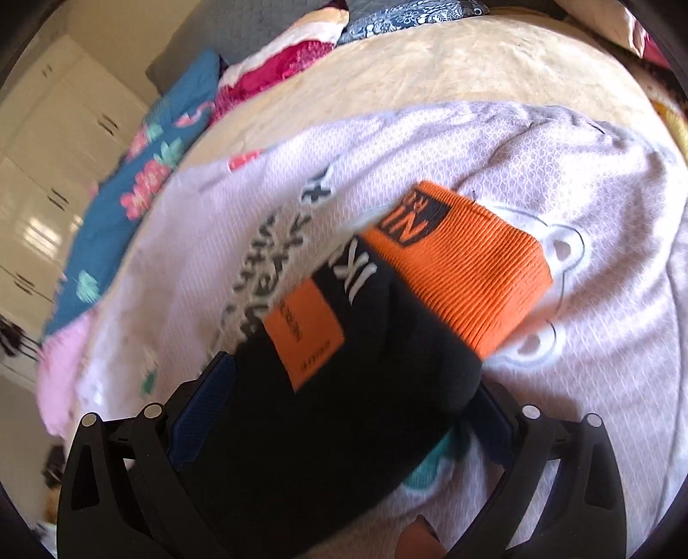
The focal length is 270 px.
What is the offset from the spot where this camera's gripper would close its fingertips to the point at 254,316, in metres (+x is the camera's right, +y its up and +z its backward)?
(-0.052, 0.017, -0.018)

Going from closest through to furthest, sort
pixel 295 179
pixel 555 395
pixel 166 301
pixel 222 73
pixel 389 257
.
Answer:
pixel 555 395 < pixel 389 257 < pixel 295 179 < pixel 166 301 < pixel 222 73

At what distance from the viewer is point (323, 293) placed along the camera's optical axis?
11.5 cm

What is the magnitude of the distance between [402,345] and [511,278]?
0.137 feet

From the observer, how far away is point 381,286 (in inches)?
3.81

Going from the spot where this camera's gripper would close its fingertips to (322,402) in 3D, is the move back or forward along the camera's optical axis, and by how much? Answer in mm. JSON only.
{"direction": "back", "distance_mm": 35}

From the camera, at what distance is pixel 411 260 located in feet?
0.305

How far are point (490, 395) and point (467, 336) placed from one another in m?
0.023

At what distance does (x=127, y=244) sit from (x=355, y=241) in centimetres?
85.0

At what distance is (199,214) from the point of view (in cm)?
23.8

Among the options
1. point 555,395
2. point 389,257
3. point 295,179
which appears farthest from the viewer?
point 295,179

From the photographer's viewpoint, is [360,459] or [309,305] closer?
[360,459]

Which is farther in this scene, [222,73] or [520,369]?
[222,73]

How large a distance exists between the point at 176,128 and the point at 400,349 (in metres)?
0.974

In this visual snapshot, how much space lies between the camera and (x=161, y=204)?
0.417 meters

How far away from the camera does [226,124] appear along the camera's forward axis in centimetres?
56.1

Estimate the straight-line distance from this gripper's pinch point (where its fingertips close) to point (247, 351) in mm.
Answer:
51

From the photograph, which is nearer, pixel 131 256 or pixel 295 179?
pixel 295 179

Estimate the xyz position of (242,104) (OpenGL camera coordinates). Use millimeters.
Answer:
(-301, 540, -624)

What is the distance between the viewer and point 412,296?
8.7cm

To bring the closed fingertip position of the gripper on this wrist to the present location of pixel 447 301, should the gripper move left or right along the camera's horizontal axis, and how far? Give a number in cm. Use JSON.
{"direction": "right", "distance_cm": 3.2}

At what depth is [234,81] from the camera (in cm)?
62.8

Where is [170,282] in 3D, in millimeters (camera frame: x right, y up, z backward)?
(-183, 0, -239)

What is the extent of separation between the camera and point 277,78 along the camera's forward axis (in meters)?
0.515

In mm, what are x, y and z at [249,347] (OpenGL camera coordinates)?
(-49, -34, -130)

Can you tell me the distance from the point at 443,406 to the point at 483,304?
3.4cm
